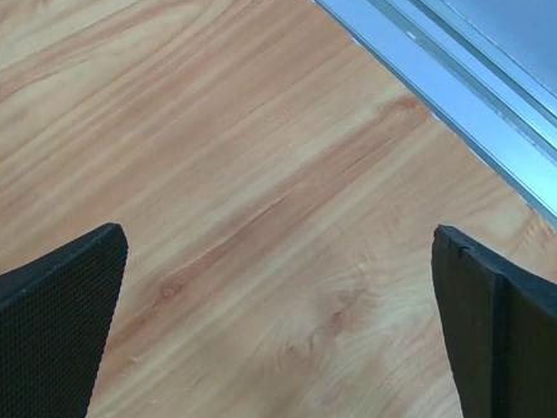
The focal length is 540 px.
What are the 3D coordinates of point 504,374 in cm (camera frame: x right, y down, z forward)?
(4.1, 3.0, 9.9)

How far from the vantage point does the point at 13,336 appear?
9.6 cm

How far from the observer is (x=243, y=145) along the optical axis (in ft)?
0.825

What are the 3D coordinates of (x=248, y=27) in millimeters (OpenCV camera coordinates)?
(-15, -93, 272)

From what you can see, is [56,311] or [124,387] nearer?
[56,311]

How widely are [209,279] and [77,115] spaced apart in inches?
3.97

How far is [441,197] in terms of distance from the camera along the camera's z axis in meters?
0.245

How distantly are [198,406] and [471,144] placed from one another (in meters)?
0.173

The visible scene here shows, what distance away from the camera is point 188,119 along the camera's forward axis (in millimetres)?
256

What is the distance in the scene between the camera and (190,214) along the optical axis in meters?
0.241

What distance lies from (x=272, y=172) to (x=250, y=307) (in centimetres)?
6.1

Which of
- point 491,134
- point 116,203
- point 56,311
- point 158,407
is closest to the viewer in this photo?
point 56,311

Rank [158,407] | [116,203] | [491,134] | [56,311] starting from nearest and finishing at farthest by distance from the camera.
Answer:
[56,311], [158,407], [116,203], [491,134]

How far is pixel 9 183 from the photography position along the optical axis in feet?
0.804

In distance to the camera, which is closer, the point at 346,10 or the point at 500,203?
the point at 500,203

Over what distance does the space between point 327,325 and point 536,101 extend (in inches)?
6.84

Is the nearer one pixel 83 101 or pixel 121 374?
pixel 121 374

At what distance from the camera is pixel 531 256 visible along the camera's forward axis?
23.6 cm

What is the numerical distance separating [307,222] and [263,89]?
70 millimetres

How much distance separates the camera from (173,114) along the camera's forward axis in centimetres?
25.7

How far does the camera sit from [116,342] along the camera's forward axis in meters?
0.225

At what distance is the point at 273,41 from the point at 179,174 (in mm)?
84

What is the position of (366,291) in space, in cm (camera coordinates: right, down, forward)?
(3.8, 3.4, 23.1)
